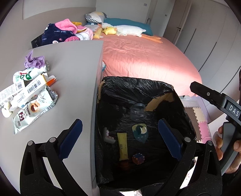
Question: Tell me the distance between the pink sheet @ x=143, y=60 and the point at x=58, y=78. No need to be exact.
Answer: 840 mm

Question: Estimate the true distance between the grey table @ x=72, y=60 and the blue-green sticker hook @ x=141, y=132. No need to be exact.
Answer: 419 mm

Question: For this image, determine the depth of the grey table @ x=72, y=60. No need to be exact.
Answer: 252 mm

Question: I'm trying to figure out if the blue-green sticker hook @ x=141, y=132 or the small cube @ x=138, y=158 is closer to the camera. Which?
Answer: the small cube

